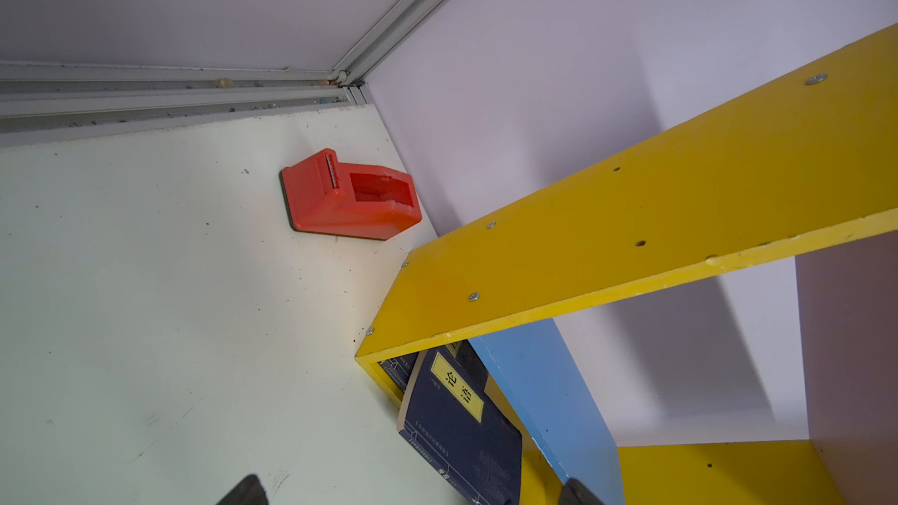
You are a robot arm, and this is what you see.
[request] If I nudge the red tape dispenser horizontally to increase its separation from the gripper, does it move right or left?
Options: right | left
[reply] left
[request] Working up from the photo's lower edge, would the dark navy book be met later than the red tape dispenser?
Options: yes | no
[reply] no
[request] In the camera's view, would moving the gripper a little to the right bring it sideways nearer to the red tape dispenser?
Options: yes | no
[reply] no
